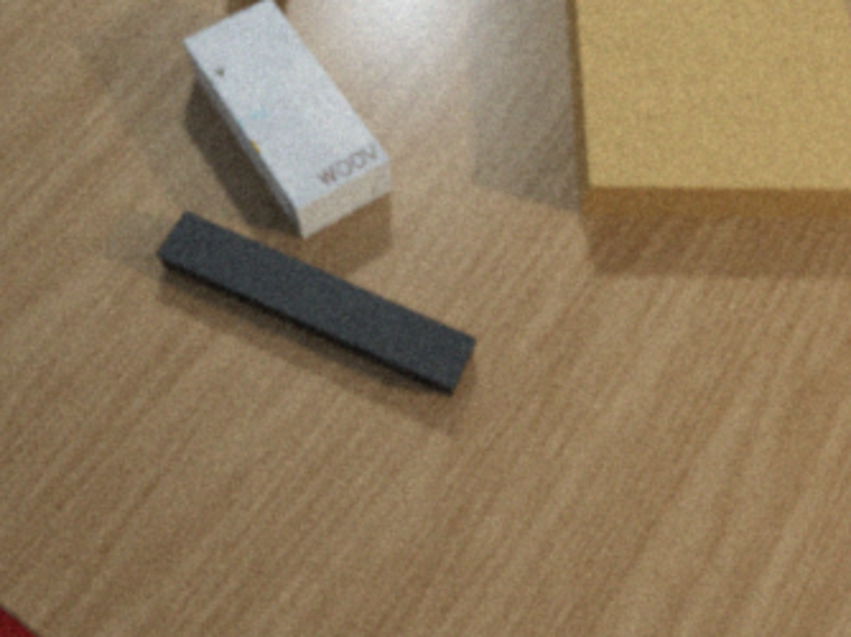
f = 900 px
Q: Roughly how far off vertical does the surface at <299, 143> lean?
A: 90 degrees.
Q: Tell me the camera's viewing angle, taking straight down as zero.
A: 22 degrees.
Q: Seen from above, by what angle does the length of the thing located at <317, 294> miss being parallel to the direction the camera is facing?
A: 67 degrees.
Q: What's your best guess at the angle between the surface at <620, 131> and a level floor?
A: 0 degrees.
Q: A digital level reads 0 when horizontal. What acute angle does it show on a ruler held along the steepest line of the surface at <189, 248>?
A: 0 degrees.
